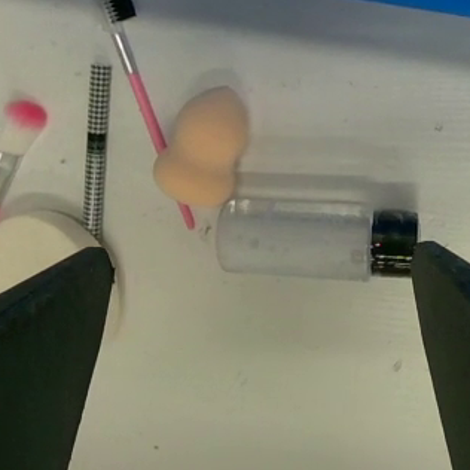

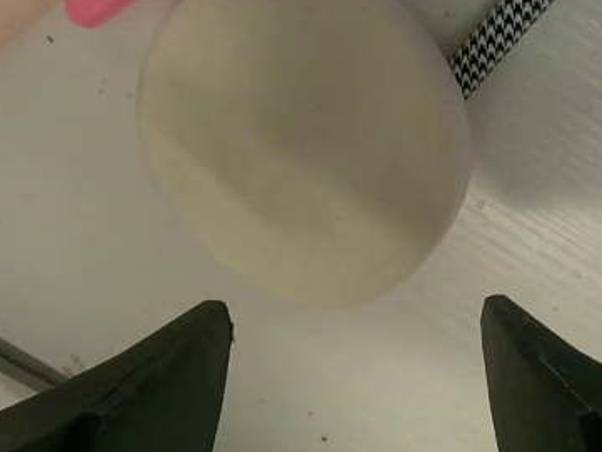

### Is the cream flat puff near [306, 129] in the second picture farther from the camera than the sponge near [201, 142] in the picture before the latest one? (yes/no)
no

